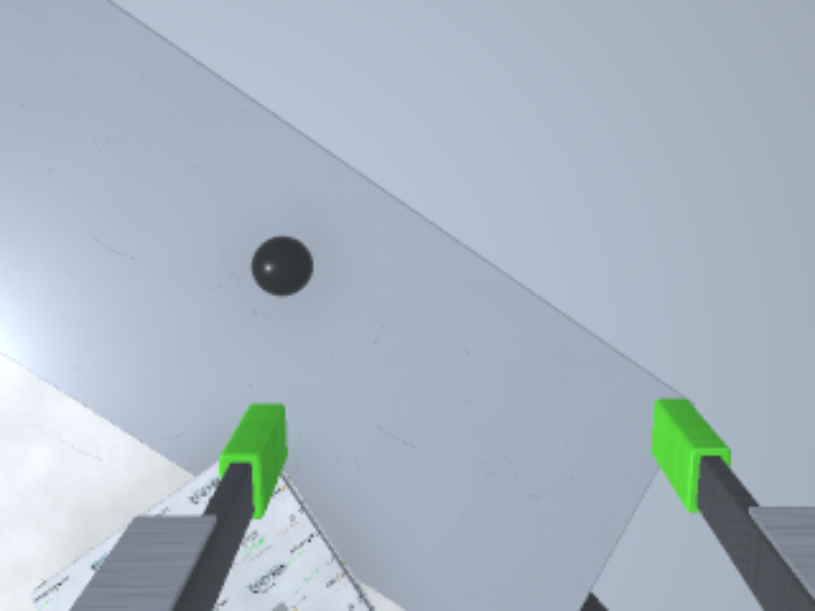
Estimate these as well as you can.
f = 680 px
In end-effector terms, how much left/right and up/down until the tool tip points at the book, in inches? Round it. -> left: 4 / down: 9
From the wrist camera view, is the ball on the gripper's left side? Reply YES or NO. -> YES.
Looking at the wrist camera feed, what's the up/down separation between point (609,507) and the gripper's pointing line, in inches? Round it. -> down: 8
